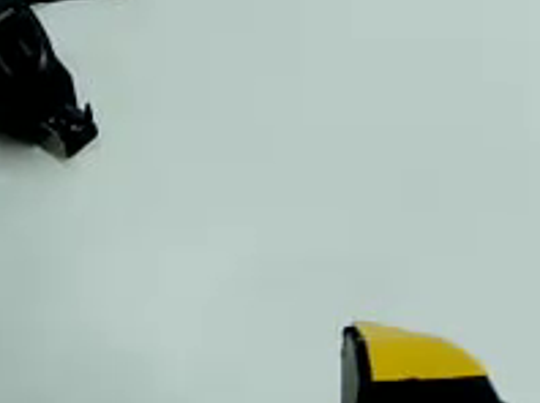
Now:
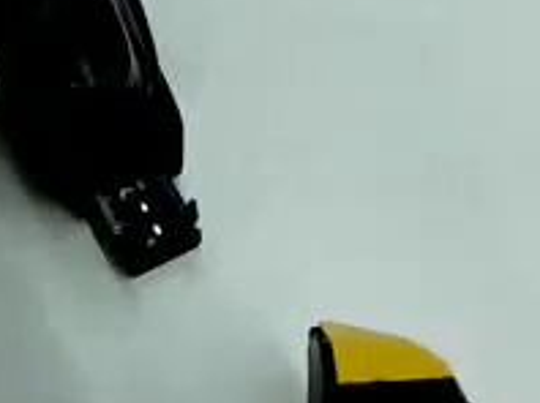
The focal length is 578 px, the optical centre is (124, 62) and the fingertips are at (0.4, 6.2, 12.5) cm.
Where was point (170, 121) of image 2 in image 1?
[68, 83]
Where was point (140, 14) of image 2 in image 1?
[41, 25]
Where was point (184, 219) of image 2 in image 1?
[87, 121]
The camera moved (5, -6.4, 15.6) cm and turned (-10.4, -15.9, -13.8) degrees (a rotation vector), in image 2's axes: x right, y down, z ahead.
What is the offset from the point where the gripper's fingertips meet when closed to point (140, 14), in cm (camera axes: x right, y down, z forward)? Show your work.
In image 1: (41, 25)
Lens distortion: small
With the camera's turn undone = (41, 25) rotated by (10.4, 15.9, 13.8) degrees = (226, -82)
Disparity in y = -82 - 14 = -96 px
Pixels from centre = -82 - 62 = -144 px
Depth = (focal length * move down - pixels from centre * move ahead) / disparity = (578 * (-6.4) - (-144) * 15.6) / (-96) = (-3699.2 - (-2246.4)) / (-96) = -1452.8 / (-96) = 15.1 cm
Right of the camera = (x - centre x) * depth / focal length = (140 - 124) * 15.1 / 578 = 0.4 cm
Down from the camera = (y - centre y) * depth / focal length = (14 - 62) * 15.1 / 578 = -1.3 cm
Offset = (right, down, depth) - fingertips = (0.4, -1.3, 15.1) - (0.4, 6.2, 12.5) = (0.0, -7.5, 2.6) cm
Between the fingers? no
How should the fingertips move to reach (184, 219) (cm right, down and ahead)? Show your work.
In image 1: (87, 121)
Lens distortion: small
With the camera's turn undone = (87, 121) rotated by (10.4, 15.9, 13.8) degrees = (248, 25)
Disparity in y = 25 - 219 = -194 px
Pixels from centre = 25 - 62 = -37 px
Depth = (focal length * move down - pixels from centre * move ahead) / disparity = (578 * (-6.4) - (-37) * 15.6) / (-194) = (-3699.2 - (-577.2)) / (-194) = -3122 / (-194) = 16.1 cm
Right of the camera = (x - centre x) * depth / focal length = (184 - 124) * 16.1 / 578 = 1.7 cm
Down from the camera = (y - centre y) * depth / focal length = (219 - 62) * 16.1 / 578 = 4.4 cm
Offset = (right, down, depth) - fingertips = (1.7, 4.4, 16.1) - (0.4, 6.2, 12.5) = (1.3, -1.8, 3.6) cm
Between the fingers? no
